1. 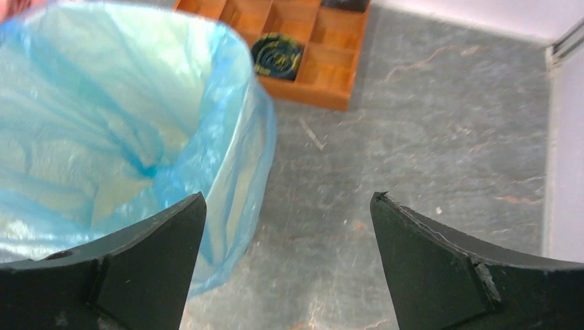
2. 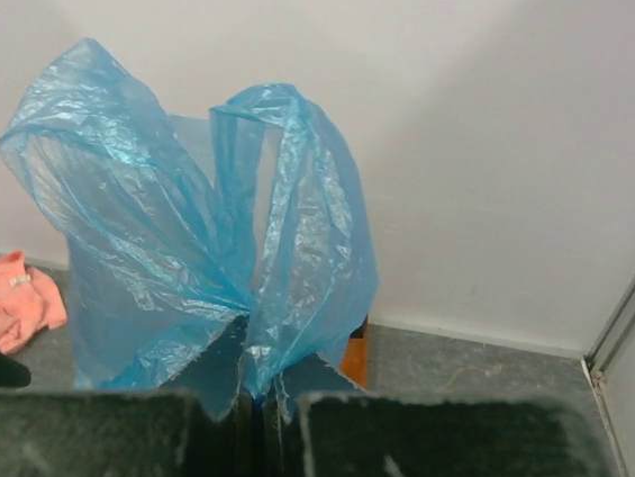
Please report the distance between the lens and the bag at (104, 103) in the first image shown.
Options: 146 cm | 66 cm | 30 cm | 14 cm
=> 30 cm
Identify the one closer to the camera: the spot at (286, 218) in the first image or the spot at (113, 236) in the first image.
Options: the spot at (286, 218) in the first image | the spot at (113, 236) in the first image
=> the spot at (113, 236) in the first image
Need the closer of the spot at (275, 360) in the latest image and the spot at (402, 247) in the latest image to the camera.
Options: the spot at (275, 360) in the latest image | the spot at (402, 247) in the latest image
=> the spot at (275, 360) in the latest image
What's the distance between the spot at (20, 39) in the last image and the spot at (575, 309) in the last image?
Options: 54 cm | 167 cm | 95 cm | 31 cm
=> 95 cm
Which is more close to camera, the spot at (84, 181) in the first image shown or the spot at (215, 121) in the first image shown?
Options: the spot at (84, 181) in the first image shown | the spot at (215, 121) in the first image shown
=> the spot at (215, 121) in the first image shown
